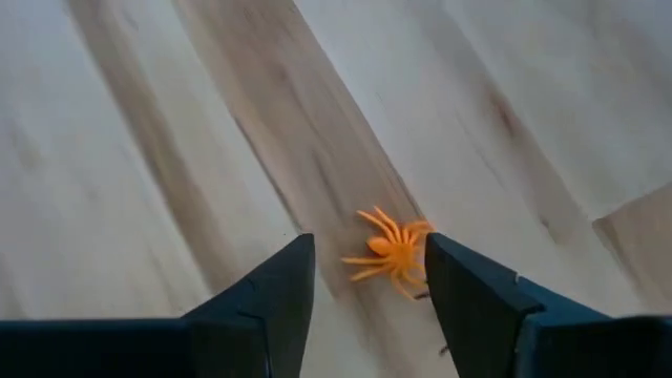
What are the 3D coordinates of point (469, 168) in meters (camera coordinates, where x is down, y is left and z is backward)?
(-0.007, -0.044, -0.118)

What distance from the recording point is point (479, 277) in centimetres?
7.4

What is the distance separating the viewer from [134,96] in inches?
5.76

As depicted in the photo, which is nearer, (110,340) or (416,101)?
(110,340)

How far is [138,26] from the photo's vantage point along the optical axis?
14.6 cm

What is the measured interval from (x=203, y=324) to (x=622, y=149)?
0.130 metres

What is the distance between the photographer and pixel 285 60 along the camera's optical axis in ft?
0.434

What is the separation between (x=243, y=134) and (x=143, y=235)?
0.203 feet

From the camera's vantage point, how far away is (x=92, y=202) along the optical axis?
15.0 centimetres

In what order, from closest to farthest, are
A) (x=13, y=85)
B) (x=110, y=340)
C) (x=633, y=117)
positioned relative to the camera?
(x=110, y=340) < (x=633, y=117) < (x=13, y=85)

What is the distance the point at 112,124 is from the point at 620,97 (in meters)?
0.194

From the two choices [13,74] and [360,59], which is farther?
[13,74]

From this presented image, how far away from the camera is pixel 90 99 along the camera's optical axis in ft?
0.495

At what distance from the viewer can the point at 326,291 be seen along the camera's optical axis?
128 millimetres

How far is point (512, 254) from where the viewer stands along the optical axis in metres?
0.114

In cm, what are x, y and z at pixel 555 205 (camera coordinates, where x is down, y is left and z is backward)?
(0.5, -7.1, -11.2)

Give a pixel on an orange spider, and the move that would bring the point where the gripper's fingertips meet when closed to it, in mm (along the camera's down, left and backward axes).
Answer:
[391, 255], offset (5, -7, -13)

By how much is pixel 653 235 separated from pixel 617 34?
6.5 centimetres
